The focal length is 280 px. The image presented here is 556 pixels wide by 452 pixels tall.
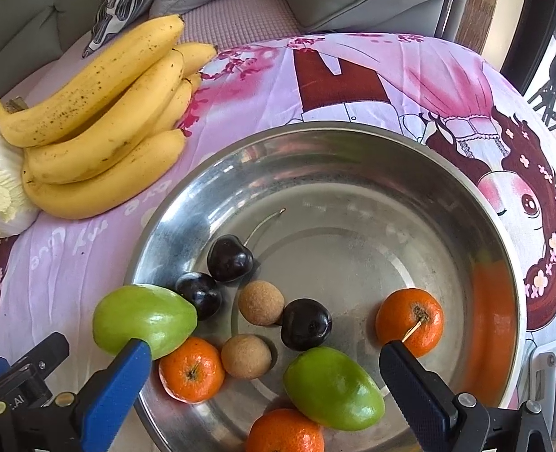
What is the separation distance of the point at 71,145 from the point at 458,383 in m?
0.32

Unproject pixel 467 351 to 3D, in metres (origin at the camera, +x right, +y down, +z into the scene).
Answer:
(0.116, 0.070, 0.124)

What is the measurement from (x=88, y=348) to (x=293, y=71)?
30.7cm

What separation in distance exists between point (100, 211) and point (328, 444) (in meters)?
0.24

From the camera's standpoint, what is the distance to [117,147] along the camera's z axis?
175 millimetres

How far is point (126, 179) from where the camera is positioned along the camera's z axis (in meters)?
0.20

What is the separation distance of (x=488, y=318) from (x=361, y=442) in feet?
0.34

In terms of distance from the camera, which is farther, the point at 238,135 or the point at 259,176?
the point at 238,135

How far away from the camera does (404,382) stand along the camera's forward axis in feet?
0.26

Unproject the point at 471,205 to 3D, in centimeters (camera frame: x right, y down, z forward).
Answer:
(11.6, -1.6, 13.6)

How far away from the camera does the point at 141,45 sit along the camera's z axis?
0.15 m

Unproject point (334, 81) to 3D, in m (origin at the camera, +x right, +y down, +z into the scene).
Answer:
(0.055, -0.138, 0.234)

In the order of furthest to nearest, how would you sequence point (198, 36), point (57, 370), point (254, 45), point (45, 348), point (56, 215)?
point (198, 36) → point (254, 45) → point (56, 215) → point (57, 370) → point (45, 348)

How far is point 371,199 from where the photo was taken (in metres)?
0.17

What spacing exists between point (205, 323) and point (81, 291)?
4.60 inches

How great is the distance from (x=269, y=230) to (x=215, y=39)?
12.32 inches

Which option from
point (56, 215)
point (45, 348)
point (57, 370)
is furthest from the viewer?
point (56, 215)

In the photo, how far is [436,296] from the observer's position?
14.6cm

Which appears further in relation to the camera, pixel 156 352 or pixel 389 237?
pixel 389 237

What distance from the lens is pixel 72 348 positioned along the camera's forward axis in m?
0.16

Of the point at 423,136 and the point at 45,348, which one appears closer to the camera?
the point at 45,348

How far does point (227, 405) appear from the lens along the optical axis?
0.13 m

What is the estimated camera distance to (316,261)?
0.17 meters
